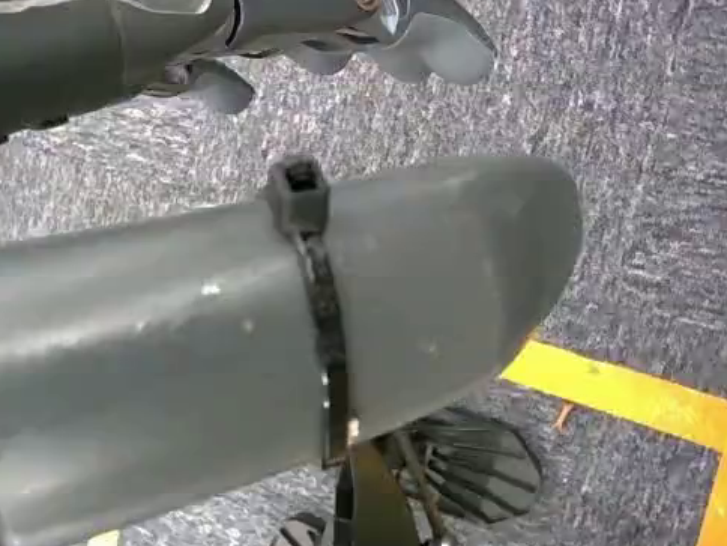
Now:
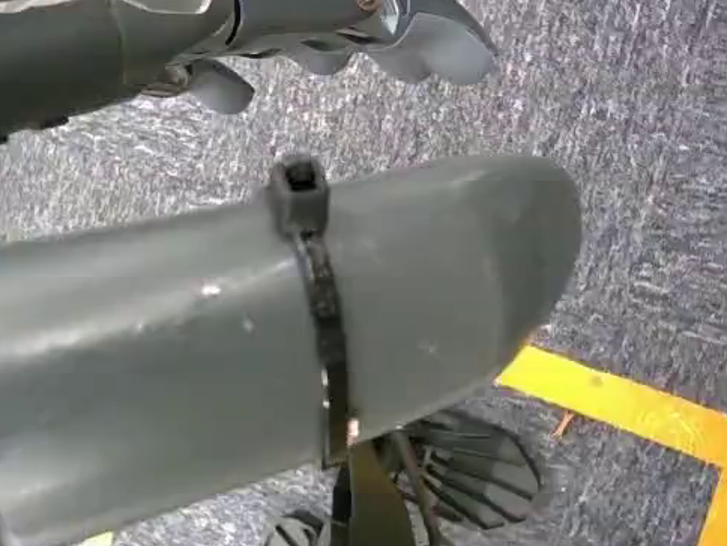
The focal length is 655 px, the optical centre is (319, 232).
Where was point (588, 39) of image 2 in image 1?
[573, 32]
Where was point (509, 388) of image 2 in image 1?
[508, 381]
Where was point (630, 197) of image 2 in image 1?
[620, 187]
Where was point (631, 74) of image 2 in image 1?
[617, 64]
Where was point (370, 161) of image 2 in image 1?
[361, 161]
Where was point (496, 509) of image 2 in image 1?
[499, 502]
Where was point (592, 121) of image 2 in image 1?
[580, 112]
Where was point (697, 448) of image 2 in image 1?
[696, 434]
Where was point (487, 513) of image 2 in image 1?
[490, 507]
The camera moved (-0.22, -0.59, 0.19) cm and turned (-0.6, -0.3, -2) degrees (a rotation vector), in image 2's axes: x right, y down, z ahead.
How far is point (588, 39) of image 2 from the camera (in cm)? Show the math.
In image 1: (573, 32)
Lens distortion: small
With the camera's turn undone = (573, 32) rotated by (0.6, 0.3, 2) degrees = (585, 33)
Parallax in y = 33 - 39 = -6 px, too small to triangulate
Depth ≈ 56.1 cm
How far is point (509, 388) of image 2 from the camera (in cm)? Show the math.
In image 1: (508, 381)
Lens distortion: small
With the camera's turn undone = (508, 381) rotated by (0.6, 0.3, 2) degrees = (506, 381)
Parallax in y = 381 - 388 = -7 px, too small to triangulate
Depth ≈ 58.0 cm
